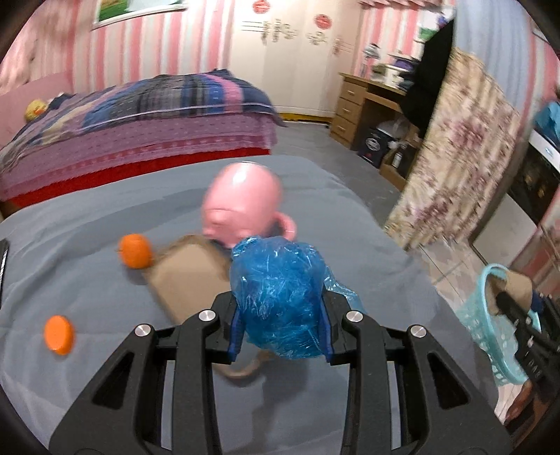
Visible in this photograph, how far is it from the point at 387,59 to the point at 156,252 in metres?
2.553

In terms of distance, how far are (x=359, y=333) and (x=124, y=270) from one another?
228 mm

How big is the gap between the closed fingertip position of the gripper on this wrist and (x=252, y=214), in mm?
87

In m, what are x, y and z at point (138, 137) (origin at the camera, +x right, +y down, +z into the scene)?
(-0.680, -0.409, 0.820)

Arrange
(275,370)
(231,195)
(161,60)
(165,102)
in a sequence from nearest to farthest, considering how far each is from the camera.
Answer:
(275,370)
(231,195)
(165,102)
(161,60)

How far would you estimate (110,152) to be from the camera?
0.787 meters

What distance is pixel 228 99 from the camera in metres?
0.902

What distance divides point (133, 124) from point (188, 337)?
1.090 meters

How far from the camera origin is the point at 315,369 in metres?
0.145

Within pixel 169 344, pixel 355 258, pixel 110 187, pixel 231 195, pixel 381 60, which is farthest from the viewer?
pixel 381 60

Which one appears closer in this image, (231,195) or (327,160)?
(231,195)

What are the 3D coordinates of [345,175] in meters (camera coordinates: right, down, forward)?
(0.497, -0.355, 1.546)

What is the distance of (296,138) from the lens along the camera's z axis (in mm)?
1998

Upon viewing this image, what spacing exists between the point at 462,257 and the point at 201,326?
1574 mm

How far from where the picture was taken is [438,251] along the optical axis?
1.036m

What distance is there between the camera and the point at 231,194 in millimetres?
200

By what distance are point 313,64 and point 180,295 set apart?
109.25 inches

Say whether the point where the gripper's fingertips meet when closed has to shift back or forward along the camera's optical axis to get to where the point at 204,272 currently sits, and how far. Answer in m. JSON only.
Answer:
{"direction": "forward", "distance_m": 0.070}

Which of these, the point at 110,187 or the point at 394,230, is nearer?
the point at 110,187

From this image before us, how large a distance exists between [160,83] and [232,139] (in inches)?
31.65

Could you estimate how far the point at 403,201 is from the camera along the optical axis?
786mm

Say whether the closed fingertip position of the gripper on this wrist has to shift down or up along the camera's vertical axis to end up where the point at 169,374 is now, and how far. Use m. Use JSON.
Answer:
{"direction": "down", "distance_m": 0.068}

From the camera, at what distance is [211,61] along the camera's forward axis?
213.3cm

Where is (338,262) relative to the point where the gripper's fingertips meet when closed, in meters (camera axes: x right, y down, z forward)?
(0.066, 0.010, 0.104)

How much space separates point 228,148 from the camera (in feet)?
3.457

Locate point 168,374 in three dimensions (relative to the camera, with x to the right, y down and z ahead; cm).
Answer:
(-7.5, 10.3, 10.5)

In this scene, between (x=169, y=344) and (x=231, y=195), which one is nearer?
(x=169, y=344)
